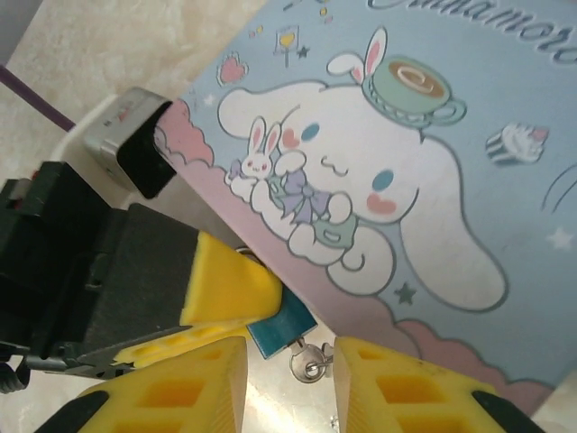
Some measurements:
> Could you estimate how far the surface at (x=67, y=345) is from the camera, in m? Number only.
0.121
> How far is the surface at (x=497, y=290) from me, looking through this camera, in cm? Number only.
9.6
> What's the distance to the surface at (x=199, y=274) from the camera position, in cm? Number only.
12.5
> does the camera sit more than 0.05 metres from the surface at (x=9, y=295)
yes
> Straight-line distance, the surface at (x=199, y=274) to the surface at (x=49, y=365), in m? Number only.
0.059
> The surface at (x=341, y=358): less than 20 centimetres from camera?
yes
